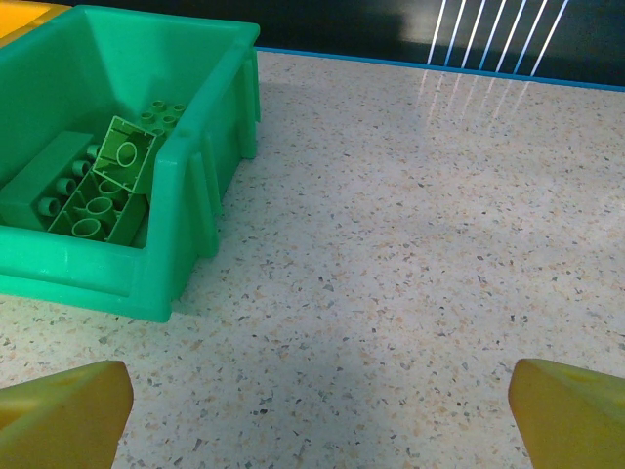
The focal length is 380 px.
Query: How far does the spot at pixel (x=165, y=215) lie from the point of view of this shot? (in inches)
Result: Somewhere near 5.8 inches.
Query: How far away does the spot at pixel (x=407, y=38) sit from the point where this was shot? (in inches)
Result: I'd say 15.7 inches.
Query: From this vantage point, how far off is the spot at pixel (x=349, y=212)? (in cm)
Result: 24.0 centimeters.
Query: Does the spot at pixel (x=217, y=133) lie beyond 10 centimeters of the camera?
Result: Yes.
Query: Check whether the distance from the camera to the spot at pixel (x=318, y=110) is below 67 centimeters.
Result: Yes.
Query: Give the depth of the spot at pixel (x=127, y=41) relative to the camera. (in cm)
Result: About 24.5 centimeters.
